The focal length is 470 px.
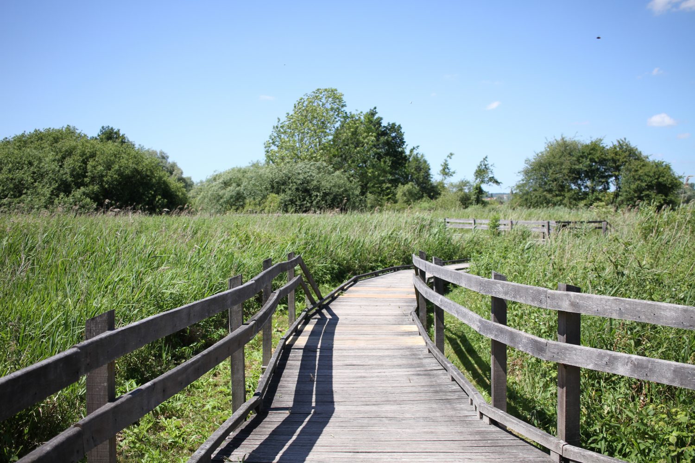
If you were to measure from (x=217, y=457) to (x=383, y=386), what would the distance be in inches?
86.2

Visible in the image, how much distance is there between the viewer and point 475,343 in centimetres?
823

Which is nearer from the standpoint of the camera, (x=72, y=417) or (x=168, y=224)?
(x=72, y=417)

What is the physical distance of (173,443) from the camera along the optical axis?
434cm

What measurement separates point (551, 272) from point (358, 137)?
43019mm

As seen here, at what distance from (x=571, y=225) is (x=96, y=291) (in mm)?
14485

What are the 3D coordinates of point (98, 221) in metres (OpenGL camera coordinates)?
(-5.32, 0.22, -10.08)

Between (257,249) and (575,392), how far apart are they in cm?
803

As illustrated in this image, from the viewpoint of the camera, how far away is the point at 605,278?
6.06m

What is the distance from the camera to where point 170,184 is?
1328 inches

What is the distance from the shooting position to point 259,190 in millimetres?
31016

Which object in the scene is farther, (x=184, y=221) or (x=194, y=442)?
(x=184, y=221)

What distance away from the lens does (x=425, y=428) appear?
391cm

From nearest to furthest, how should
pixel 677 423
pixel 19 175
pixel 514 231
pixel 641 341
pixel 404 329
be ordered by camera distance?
1. pixel 677 423
2. pixel 641 341
3. pixel 404 329
4. pixel 514 231
5. pixel 19 175

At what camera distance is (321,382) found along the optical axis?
5.22 m

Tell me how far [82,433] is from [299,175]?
94.9 feet

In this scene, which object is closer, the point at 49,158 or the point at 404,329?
the point at 404,329

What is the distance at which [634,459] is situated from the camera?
3.80m

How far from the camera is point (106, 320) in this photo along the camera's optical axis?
2.45m

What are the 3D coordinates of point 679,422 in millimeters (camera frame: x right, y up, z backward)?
(2758, -1588, -3916)

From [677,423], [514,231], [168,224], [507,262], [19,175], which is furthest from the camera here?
[19,175]

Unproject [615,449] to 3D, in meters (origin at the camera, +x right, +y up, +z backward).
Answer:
(2.32, -1.89, -4.09)

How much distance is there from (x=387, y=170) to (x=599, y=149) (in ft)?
68.4
